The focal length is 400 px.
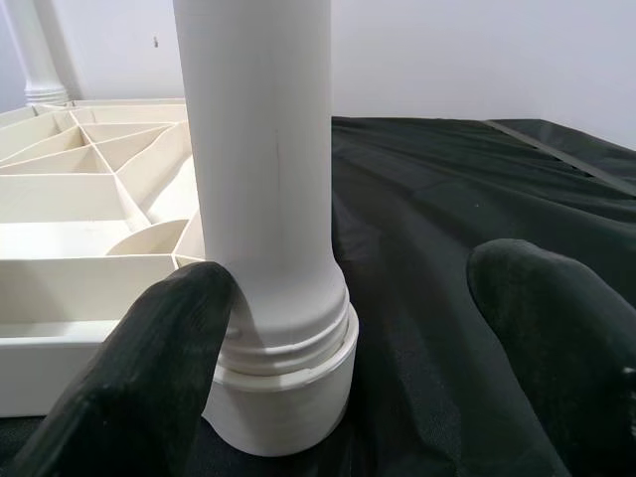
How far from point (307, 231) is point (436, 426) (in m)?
0.089

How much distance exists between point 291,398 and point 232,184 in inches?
2.48

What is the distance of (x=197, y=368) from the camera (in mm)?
74

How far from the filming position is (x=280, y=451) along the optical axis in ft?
0.419

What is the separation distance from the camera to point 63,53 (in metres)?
0.531

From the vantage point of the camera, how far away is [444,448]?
13.1 centimetres

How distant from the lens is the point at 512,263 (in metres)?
0.082

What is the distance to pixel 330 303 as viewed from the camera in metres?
0.111

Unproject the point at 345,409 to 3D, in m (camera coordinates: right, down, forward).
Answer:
(0.009, 0.062, 0.141)

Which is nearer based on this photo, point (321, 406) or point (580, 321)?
point (580, 321)

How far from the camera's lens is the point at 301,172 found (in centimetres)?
9.3

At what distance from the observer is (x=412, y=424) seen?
0.139m

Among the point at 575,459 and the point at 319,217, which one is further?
the point at 319,217

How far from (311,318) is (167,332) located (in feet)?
0.157

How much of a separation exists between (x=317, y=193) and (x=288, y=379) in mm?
52

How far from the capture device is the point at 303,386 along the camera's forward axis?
0.367ft

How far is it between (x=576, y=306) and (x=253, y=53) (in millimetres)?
76

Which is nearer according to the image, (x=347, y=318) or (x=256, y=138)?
(x=256, y=138)

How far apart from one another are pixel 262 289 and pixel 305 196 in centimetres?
2.7

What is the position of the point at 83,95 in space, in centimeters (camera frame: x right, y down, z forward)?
(-32.5, -19.1, 55.6)

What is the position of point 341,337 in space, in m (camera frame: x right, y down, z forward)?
(0.007, 0.030, 0.119)
